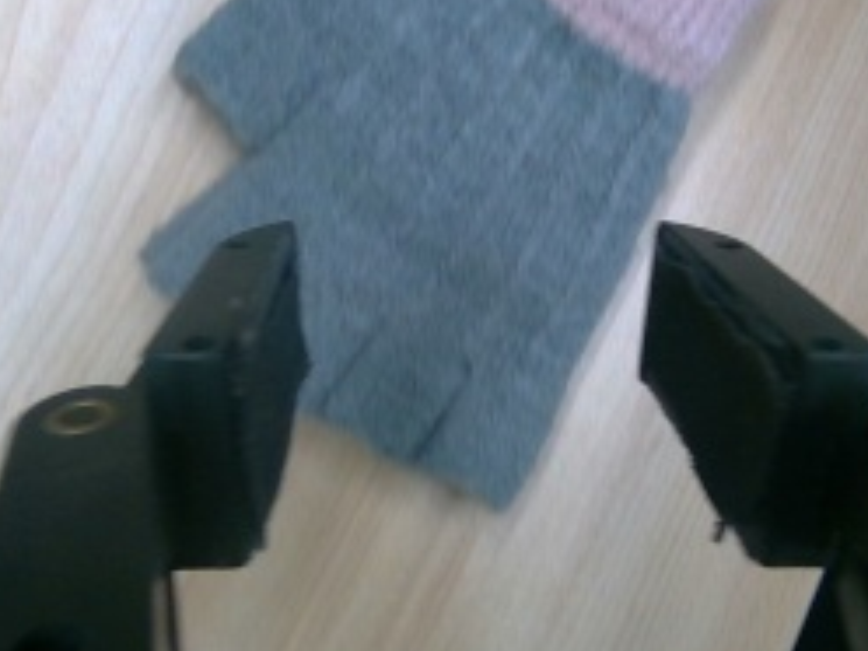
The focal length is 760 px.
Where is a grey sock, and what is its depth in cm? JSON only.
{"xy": [467, 148], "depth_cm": 18.2}
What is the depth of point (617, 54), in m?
0.190
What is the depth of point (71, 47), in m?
0.172
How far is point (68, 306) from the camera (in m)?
0.165
